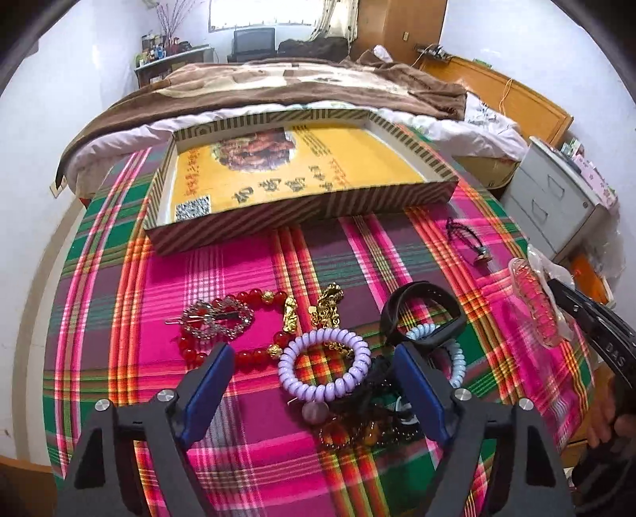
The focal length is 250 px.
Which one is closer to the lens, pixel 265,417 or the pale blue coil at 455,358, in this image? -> pixel 265,417
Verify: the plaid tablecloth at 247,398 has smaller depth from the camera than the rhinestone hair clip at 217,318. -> Yes.
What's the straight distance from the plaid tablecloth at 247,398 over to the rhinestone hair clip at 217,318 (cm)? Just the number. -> 5.6
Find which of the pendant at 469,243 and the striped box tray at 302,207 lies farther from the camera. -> pendant
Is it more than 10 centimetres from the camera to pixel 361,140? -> Yes.
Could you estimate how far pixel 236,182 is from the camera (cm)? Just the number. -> 24.1
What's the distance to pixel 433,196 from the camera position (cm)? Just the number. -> 24.3
